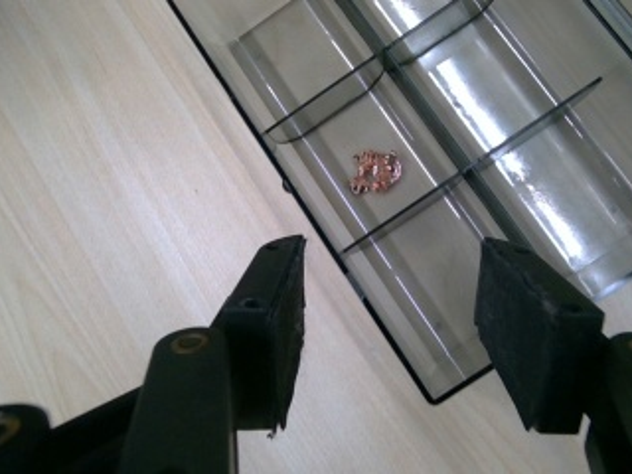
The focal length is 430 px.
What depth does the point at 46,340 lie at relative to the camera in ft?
0.721

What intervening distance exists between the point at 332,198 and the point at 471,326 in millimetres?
83

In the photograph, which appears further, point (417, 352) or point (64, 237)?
point (64, 237)

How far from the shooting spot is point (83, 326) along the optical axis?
0.217 m

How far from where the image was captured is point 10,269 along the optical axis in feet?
0.744

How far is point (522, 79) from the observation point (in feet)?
0.597

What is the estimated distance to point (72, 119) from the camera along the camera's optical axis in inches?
9.00

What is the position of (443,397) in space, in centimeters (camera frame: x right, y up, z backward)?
(4.3, -5.4, -14.0)

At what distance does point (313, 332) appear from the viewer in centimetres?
19.4

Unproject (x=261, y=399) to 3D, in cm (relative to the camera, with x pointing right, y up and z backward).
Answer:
(-0.9, -2.8, -7.4)

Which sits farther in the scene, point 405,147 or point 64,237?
point 64,237

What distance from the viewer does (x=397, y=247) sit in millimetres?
188

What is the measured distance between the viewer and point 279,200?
202 millimetres

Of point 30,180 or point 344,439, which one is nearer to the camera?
point 344,439

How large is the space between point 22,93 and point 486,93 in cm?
23.5

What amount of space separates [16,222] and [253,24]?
0.511 ft

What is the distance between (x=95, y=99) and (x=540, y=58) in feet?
0.707
